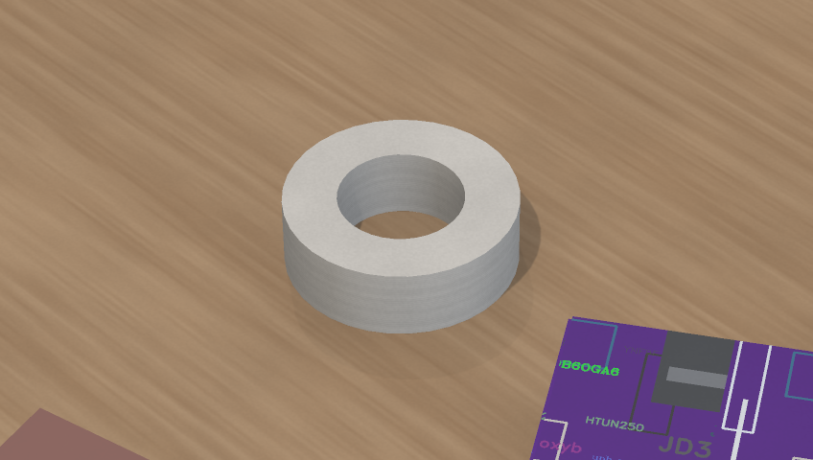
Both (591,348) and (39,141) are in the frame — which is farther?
(39,141)

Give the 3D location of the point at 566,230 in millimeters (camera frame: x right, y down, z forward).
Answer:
(41, 0, 794)

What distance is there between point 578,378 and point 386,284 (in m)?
0.06

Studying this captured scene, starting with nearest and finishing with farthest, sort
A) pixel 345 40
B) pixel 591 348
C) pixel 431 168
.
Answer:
pixel 591 348 → pixel 431 168 → pixel 345 40

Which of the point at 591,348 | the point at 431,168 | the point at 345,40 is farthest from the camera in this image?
the point at 345,40

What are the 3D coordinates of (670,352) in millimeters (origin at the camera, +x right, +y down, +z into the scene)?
(61, 28, 723)

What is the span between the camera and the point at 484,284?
0.77 metres

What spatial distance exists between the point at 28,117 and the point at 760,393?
0.23 meters

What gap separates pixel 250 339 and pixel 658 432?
4.52 inches

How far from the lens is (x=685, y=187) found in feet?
2.65

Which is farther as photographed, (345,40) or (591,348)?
(345,40)

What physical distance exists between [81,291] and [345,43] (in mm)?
118

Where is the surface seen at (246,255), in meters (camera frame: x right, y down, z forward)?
(-0.040, 0.006, 0.789)

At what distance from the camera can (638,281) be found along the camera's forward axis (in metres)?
0.78

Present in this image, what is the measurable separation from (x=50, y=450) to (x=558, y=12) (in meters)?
0.23

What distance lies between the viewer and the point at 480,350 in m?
0.76

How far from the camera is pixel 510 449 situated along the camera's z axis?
737 mm

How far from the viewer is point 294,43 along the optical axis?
0.85 metres

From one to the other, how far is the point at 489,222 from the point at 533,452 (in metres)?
0.09

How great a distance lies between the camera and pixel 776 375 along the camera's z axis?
717 mm

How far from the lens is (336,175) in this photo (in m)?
0.78

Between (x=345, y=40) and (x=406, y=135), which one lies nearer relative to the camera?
(x=406, y=135)

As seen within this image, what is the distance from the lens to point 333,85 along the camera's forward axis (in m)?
0.84
